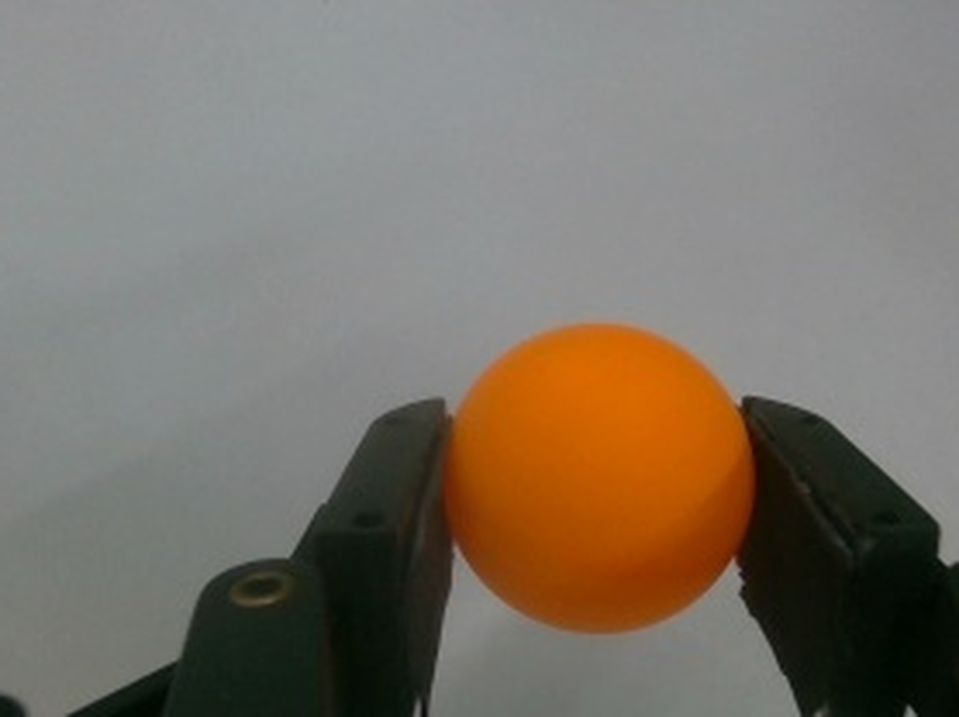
### 2 in: is the orange ball wider than that? (Y/N)
N.

